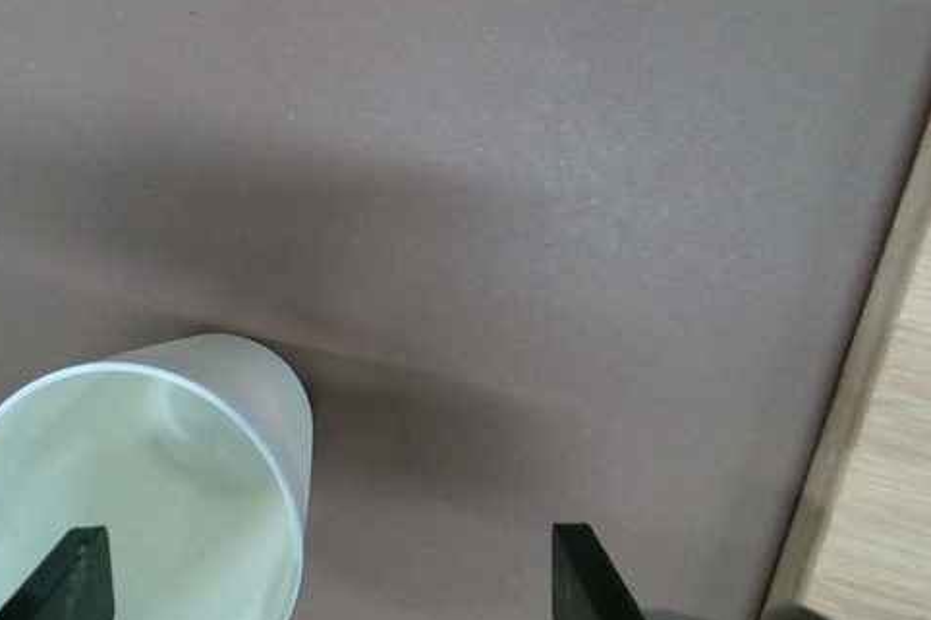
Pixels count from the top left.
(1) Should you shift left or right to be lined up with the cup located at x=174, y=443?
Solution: left
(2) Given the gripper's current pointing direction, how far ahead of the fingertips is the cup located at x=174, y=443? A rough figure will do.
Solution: 7 centimeters
